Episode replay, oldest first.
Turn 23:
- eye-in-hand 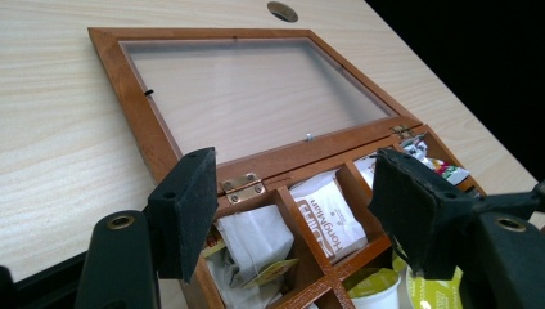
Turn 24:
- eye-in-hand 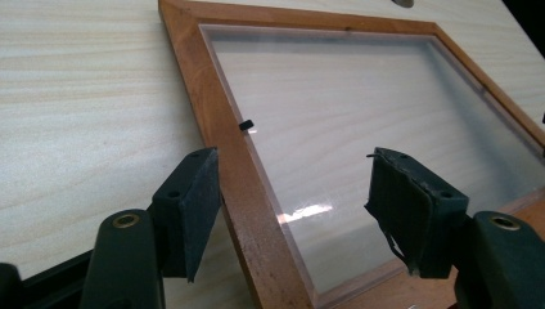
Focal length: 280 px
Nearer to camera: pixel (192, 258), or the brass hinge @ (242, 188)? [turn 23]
pixel (192, 258)
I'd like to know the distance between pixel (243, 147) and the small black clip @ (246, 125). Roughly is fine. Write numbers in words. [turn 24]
twelve millimetres
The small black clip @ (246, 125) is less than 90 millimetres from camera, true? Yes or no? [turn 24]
no
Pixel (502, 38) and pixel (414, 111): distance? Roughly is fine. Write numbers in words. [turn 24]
two hundred fifty-eight millimetres
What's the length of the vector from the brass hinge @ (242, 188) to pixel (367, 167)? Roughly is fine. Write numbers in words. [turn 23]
one hundred thirteen millimetres
